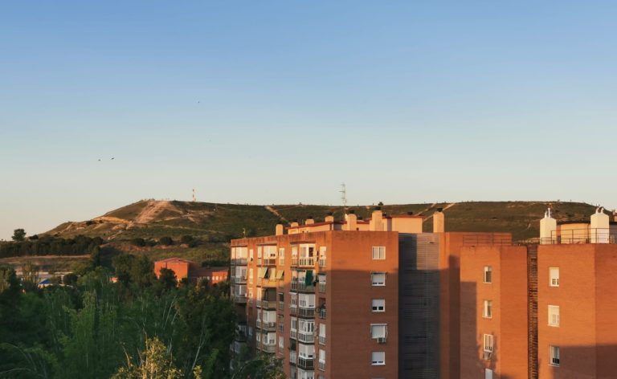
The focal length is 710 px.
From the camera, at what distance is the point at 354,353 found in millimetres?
51125

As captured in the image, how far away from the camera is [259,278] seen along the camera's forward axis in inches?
2665

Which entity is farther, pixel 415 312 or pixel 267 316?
pixel 267 316

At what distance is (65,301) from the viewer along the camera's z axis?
66688mm

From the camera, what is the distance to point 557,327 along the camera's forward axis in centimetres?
3941

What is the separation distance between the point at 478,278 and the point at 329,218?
70.4ft

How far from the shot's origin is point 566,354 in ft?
126

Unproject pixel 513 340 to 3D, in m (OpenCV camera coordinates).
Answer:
(12.56, 9.22, 43.59)

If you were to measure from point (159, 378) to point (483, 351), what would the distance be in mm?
28075

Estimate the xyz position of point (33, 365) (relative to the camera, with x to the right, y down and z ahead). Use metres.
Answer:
(-15.23, 9.76, 39.44)

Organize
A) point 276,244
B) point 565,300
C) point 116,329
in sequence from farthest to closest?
1. point 276,244
2. point 116,329
3. point 565,300

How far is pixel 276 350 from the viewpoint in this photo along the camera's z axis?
6338 centimetres

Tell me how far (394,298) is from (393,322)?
175cm

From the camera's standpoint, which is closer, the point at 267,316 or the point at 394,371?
the point at 394,371

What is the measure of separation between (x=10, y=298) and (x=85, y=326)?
15.7 metres

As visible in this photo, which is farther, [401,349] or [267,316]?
[267,316]

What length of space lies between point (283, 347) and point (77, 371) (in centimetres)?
2319

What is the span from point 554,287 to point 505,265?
428 cm

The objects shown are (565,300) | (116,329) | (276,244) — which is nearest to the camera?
(565,300)

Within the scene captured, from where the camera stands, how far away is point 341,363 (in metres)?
51.0

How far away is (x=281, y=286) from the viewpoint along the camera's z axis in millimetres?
63031

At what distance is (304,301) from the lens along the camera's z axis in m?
56.6

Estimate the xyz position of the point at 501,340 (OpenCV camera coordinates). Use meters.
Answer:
(11.80, 9.20, 43.53)
